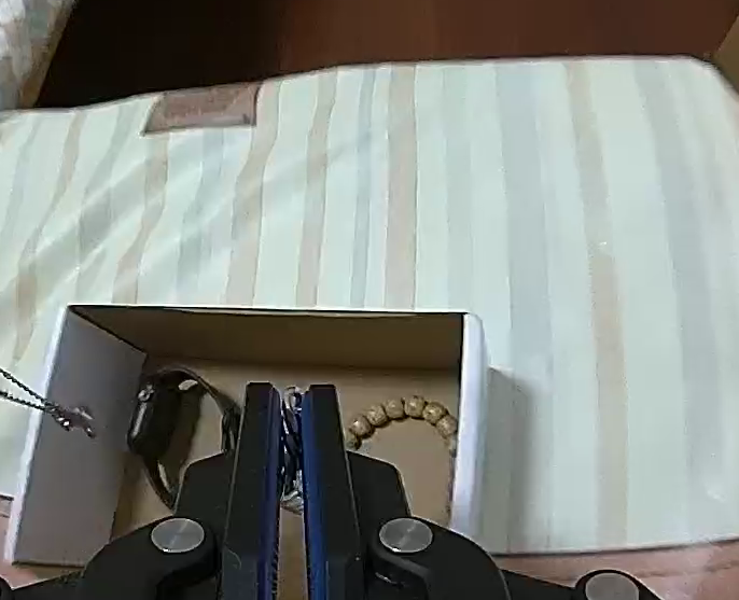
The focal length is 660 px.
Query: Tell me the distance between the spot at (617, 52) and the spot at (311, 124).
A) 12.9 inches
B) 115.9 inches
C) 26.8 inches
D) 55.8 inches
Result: C
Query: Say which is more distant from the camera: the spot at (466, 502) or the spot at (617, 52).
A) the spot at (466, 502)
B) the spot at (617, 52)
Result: B
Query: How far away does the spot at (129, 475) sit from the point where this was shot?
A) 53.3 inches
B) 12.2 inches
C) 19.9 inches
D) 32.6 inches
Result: B
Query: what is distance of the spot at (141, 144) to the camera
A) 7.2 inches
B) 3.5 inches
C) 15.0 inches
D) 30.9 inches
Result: C
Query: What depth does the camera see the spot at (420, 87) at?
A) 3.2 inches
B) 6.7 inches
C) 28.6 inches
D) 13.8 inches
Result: D
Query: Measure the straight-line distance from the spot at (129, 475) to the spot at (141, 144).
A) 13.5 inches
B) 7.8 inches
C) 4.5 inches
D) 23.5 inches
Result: B
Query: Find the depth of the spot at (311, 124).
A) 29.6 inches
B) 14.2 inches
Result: B
